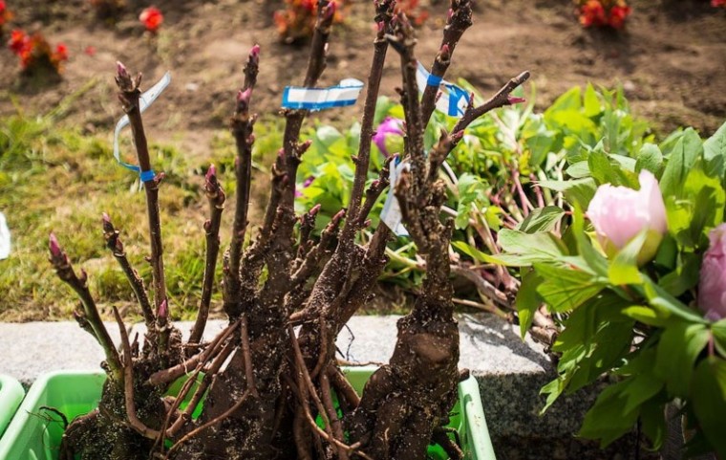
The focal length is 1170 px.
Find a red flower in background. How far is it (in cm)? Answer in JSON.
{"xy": [36, 51], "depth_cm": 237.8}
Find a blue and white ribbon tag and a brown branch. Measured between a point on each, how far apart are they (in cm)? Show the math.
Blue and white ribbon tag: pixel (125, 122), depth ≈ 112.1 cm
Brown branch: pixel (150, 188), depth ≈ 108.2 cm
Offset across the image ≈ 7.2 cm
Depth offset = 112.1 - 108.2 = 3.9 cm
Total distance = √(offset across the image² + depth offset²) = √(7.2² + 3.9²) = 8.2 cm
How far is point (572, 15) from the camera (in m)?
2.66
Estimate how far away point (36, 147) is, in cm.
204.9
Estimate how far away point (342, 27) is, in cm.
256.4
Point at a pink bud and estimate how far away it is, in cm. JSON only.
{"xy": [629, 215], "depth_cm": 93.6}
